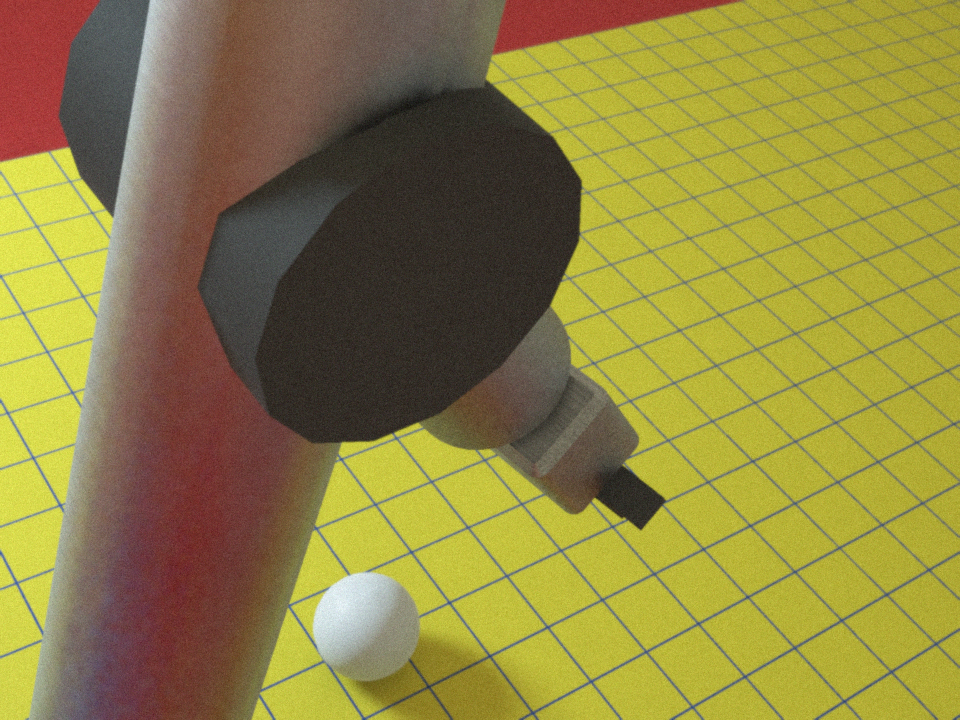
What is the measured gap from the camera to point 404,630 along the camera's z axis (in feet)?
2.880

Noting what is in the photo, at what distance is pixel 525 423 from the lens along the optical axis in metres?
0.484

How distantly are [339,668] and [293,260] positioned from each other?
61.0cm

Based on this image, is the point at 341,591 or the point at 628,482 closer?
the point at 628,482

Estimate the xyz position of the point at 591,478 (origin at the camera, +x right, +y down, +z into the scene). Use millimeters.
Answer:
(43, 46, 517)

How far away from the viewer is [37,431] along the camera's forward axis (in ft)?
3.366

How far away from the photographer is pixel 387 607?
87.5 cm

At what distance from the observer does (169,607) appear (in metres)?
0.416

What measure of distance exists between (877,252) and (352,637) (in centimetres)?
77.7

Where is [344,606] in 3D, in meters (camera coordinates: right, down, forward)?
(-0.089, 0.162, 0.873)

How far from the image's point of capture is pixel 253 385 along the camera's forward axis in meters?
0.347

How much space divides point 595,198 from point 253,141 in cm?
107.5

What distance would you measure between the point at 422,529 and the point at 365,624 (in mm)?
160

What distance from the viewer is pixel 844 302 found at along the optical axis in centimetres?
131.4

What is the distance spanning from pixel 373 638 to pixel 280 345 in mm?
565

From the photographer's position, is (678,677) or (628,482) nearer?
(628,482)

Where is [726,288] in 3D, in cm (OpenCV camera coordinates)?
(24.1, -7.0, 129.9)

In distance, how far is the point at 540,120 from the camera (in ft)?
4.808

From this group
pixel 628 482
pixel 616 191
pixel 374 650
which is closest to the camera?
pixel 628 482

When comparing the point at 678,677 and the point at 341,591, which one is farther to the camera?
the point at 678,677

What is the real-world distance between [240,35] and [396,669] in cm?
64.8

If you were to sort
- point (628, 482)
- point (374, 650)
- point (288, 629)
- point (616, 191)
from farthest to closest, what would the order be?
point (616, 191) → point (288, 629) → point (374, 650) → point (628, 482)

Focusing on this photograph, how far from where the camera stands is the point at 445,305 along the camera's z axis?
1.199 feet
